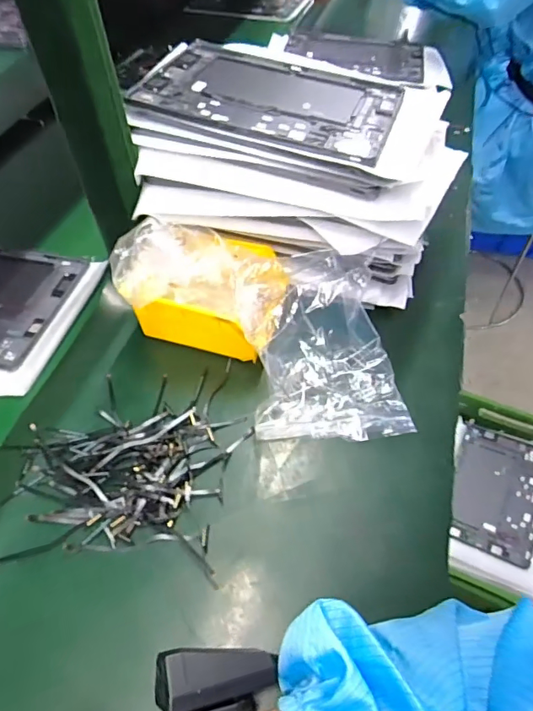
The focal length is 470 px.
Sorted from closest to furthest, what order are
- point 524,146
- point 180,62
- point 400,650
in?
point 400,650
point 180,62
point 524,146

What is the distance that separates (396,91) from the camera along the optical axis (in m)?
0.503

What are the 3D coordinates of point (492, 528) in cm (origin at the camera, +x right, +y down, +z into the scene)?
(41.8, 31.9, 86.9)

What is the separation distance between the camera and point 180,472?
0.399 m

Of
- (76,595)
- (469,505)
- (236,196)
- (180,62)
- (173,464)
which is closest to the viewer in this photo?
(76,595)

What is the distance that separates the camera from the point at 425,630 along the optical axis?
0.299 meters

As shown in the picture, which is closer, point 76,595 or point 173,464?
point 76,595

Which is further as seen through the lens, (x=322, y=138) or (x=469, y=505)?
(x=469, y=505)

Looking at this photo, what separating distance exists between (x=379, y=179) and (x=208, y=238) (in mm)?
167

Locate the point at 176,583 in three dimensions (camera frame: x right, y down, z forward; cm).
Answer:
(-6.7, 17.1, 35.1)

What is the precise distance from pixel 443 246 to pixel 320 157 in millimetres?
208

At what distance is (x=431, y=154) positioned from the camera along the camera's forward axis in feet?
1.509

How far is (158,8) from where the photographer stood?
3.425ft

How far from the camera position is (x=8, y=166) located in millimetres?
704

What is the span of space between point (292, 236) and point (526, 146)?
0.824 m

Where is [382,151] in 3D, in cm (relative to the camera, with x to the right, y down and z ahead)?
(10.7, -18.9, 43.5)

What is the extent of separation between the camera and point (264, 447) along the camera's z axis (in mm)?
419

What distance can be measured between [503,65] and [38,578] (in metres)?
1.271

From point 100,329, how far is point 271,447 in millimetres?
226

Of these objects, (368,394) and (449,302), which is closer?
(368,394)

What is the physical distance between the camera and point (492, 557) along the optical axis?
836mm

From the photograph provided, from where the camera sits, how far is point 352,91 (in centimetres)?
50.7

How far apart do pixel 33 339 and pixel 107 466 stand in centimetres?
18.4
